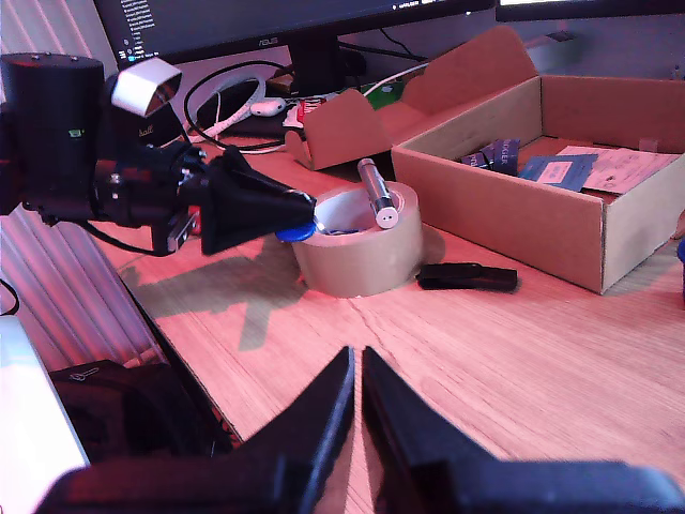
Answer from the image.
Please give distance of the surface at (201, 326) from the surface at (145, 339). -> About 89.6 cm.
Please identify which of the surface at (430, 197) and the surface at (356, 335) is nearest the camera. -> The surface at (356, 335).
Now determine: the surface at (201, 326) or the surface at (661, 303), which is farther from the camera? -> The surface at (201, 326).
